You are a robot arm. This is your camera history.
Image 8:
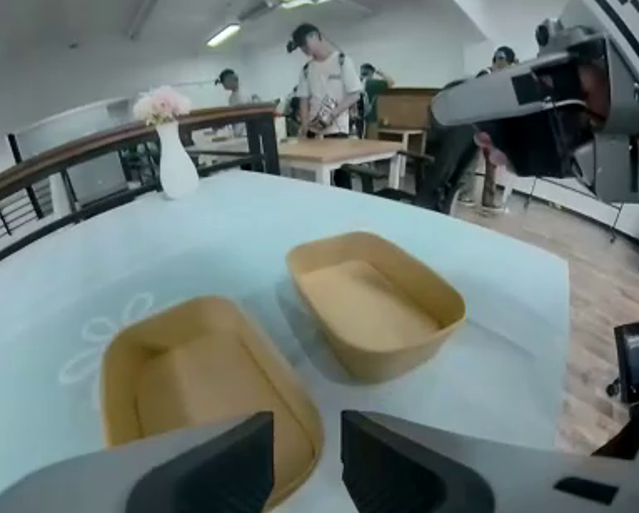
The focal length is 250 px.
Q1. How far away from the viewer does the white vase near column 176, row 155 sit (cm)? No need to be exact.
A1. approximately 60 cm

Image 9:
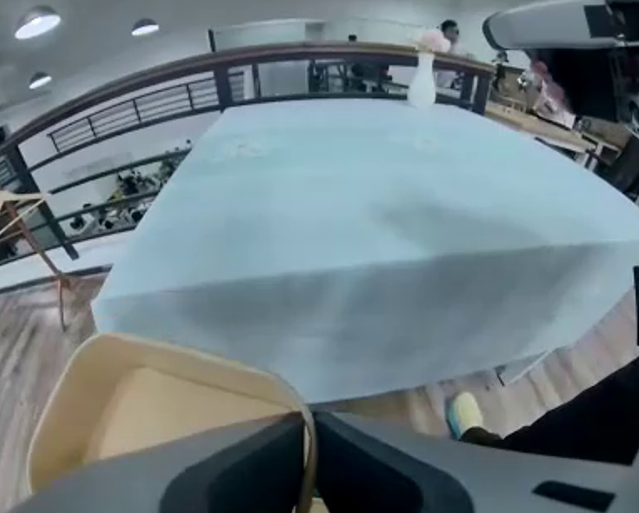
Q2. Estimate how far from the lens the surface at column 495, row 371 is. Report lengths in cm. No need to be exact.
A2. approximately 83 cm

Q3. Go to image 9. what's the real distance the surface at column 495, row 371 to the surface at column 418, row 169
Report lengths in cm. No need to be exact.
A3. approximately 93 cm

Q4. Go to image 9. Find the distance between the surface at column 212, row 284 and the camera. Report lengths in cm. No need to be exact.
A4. approximately 18 cm

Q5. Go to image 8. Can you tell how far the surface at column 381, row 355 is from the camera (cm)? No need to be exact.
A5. approximately 15 cm

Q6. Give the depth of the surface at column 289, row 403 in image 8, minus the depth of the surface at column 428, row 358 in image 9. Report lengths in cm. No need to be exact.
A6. -18 cm

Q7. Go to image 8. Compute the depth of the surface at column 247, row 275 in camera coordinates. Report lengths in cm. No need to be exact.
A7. approximately 31 cm

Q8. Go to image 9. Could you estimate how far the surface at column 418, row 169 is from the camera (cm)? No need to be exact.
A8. approximately 35 cm

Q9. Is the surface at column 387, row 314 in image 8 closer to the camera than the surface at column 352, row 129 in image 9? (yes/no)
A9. yes

